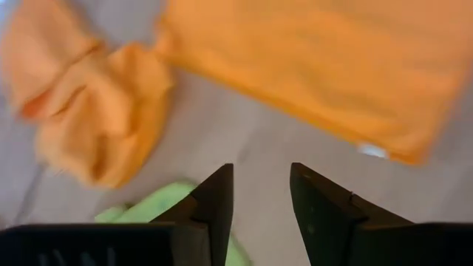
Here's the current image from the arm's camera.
When the orange towel at column 357, row 63 and the fluffy lime green microfiber towel at column 158, row 202 are compared by distance to the fingertips, the closer is the orange towel.
The white tag at column 366, row 148 lies ahead of the gripper tips, along the gripper axis, by 11.4 cm.
The sideways correction needed to align the end effector with the white tag at column 366, row 148 is 11.3 cm to the right.
